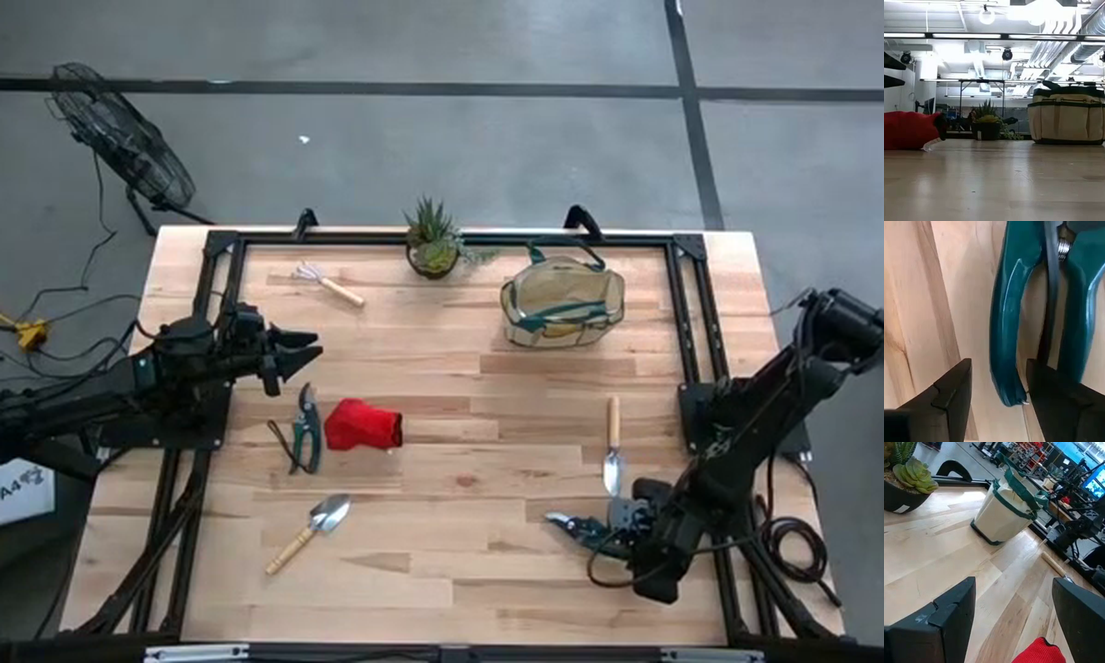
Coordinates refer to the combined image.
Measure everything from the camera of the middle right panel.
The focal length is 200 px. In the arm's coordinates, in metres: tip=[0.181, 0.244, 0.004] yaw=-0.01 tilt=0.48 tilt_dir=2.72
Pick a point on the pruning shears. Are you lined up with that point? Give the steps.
Pruning shears: pixel (1005, 313)
Spot straight below the gripper: (1003, 365)
Gap right in the picture: about 0.004 m
Gap up in the picture: about 0.029 m
Picture right, in the arm's axes = (cos(yaw), sin(yaw)) = (cos(-0.01), sin(-0.01)) = (1.000, -0.010)
Picture up, in the arm's axes = (-sin(yaw), cos(yaw)) = (0.010, 1.000)
Move = gap right * picture right + gap up * picture up = 0.004 * (1.000, -0.010) + 0.029 * (0.010, 1.000) = (0.004, 0.029) m
New position = tip + move = (0.181, 0.244) + (0.004, 0.029) = (0.185, 0.273) m
Distance to move = sqrt(0.004^2 + 0.029^2) = 0.029 m
Lined up (within 0.02 m)? 0.029 >= 0.02, so no
